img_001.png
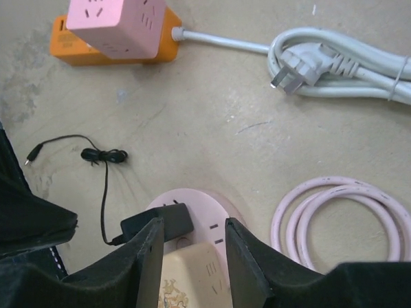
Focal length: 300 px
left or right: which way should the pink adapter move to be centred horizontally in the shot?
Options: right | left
right
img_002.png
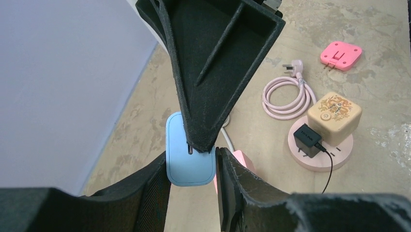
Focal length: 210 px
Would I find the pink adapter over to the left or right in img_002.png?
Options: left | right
right
